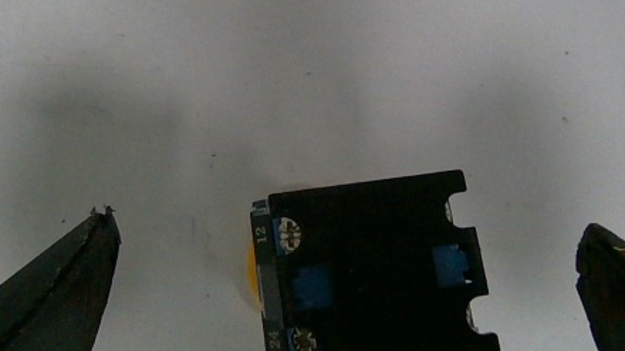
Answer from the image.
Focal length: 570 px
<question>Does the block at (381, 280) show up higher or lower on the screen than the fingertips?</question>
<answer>lower</answer>
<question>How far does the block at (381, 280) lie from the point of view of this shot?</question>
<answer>8.7 cm</answer>
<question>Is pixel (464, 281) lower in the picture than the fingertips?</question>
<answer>yes</answer>
